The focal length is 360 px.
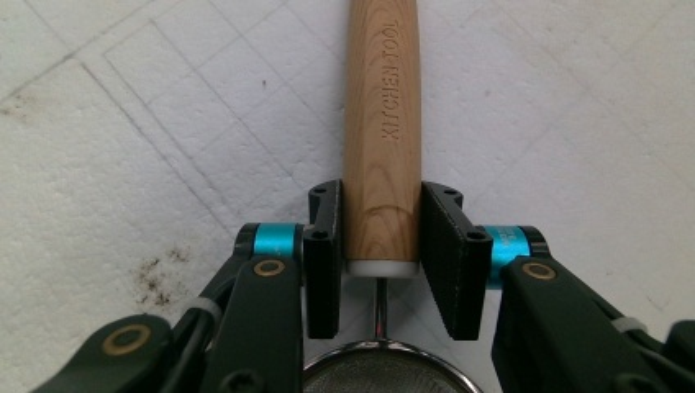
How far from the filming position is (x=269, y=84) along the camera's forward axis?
121 mm

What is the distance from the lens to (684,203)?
0.12 meters

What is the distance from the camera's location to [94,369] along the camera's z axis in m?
0.05

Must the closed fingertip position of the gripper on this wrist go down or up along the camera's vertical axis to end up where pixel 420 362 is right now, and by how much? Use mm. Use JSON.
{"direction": "down", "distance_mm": 31}

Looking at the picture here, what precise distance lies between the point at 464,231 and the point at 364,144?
3.2cm

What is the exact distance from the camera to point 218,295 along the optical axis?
0.07m

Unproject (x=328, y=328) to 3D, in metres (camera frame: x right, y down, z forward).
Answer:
(-0.004, 0.028, 0.074)

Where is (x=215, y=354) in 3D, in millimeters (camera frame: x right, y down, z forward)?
(-18, 21, 48)

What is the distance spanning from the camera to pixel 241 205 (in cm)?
11.3

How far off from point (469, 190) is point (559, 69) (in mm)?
58

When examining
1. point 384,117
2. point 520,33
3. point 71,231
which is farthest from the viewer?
point 520,33

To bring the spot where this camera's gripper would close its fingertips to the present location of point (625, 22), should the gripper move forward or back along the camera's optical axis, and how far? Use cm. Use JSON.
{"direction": "forward", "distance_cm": 1.9}

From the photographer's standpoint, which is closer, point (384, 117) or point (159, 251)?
point (384, 117)

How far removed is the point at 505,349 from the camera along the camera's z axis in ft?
0.22

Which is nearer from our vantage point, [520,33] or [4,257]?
[4,257]

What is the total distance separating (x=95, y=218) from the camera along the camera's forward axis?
11.0cm

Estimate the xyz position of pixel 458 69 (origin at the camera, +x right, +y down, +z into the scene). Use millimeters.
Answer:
(39, -45, 125)

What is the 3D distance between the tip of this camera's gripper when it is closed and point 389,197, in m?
0.03

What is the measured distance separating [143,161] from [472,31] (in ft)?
0.40

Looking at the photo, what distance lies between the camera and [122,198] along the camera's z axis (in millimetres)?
111

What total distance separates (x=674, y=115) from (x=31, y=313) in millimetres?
221

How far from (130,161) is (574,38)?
16.1 cm

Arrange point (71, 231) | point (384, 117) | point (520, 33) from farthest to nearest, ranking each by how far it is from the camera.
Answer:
point (520, 33) > point (71, 231) > point (384, 117)

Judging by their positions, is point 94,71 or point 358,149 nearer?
point 358,149

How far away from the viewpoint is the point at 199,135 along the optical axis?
0.12 meters

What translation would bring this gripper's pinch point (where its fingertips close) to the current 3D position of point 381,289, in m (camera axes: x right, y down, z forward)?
(-0.001, 0.017, -0.021)

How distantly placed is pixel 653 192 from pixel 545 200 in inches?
1.54
